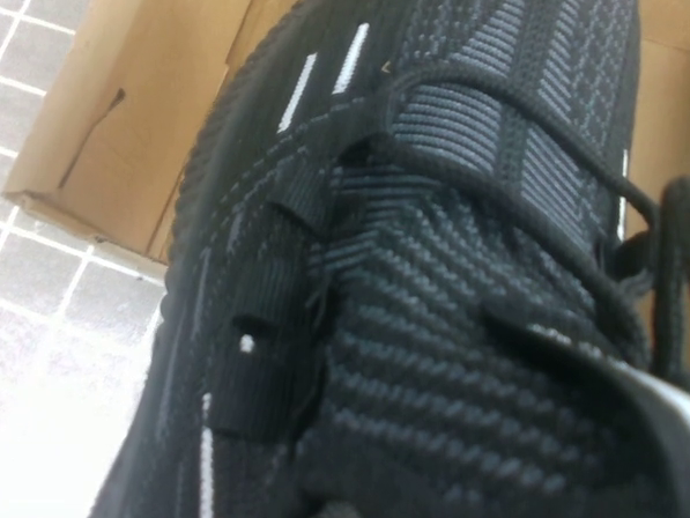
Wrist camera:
Looking through the camera, the spot at pixel column 192, row 204 is about 13.5 cm away.
Looking through the camera, the spot at pixel column 481, row 346 is about 8.0 cm away.
Looking through the camera, the spot at pixel column 413, row 319 is about 8.5 cm away.
